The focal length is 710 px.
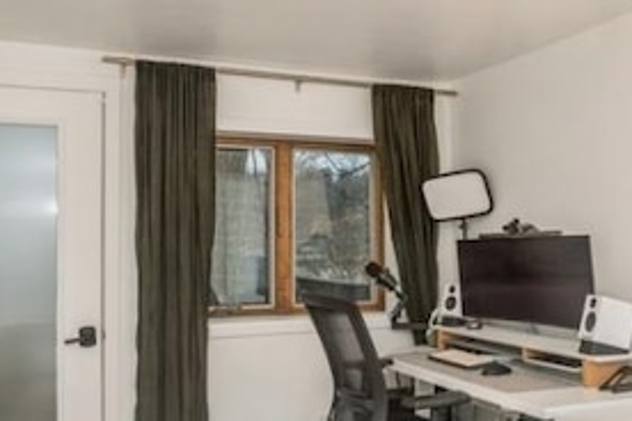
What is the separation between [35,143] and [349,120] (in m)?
1.63

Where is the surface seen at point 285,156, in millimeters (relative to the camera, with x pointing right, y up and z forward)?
(-162, 283, 3965)

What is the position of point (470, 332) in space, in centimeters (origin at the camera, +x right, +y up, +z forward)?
(78, -62, 348)

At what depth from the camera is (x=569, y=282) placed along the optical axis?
119 inches

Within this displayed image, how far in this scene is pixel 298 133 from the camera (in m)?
3.95

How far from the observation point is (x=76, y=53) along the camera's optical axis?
11.8 feet

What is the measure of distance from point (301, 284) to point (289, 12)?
5.03ft

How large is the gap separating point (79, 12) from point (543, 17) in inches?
76.0

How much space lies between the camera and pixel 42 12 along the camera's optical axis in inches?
120

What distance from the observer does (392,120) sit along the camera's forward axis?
4.06 metres

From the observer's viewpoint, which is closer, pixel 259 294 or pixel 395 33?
pixel 395 33

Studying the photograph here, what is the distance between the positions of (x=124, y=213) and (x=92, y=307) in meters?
0.49

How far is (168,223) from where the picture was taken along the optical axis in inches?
139

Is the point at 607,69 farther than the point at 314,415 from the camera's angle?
No

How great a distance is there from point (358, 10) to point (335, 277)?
1.61 m

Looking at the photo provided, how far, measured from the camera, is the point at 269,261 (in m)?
3.90

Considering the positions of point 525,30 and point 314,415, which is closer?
point 525,30

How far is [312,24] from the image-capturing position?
316 cm

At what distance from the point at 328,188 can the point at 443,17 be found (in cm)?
130

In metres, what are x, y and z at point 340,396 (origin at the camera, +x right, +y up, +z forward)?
(0.11, -0.80, 2.94)

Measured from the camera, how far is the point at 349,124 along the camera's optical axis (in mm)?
4055
